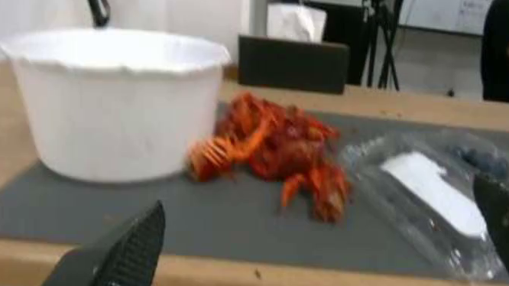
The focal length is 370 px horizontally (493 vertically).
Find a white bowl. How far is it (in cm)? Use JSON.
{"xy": [117, 103], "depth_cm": 32.9}
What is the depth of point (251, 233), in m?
0.318
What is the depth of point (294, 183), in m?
0.373
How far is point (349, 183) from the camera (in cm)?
40.4
